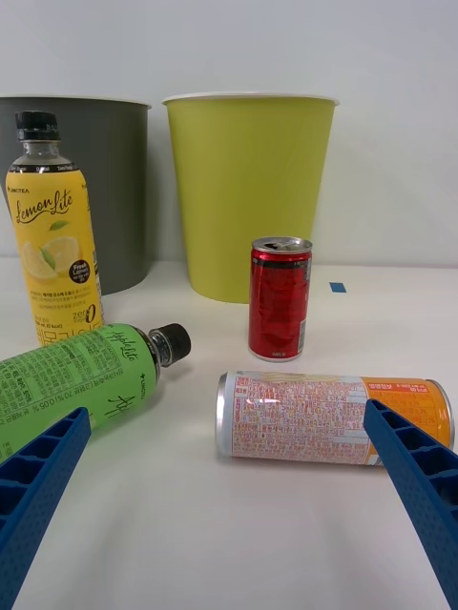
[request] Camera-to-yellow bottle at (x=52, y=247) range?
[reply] 12.1 inches
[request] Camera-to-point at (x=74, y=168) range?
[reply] 12.2 inches
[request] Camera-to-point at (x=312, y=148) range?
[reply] 16.0 inches
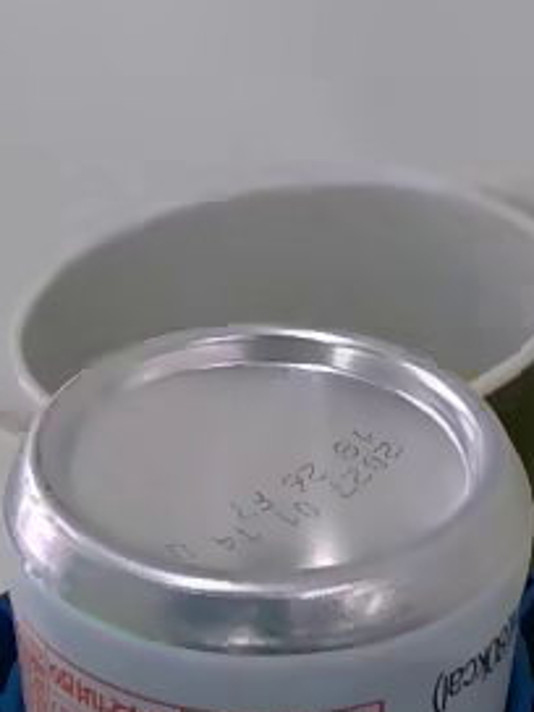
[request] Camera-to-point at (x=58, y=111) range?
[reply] 22.1 inches
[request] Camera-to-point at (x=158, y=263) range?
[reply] 17.7 inches
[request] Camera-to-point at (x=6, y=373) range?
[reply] 28.5 inches
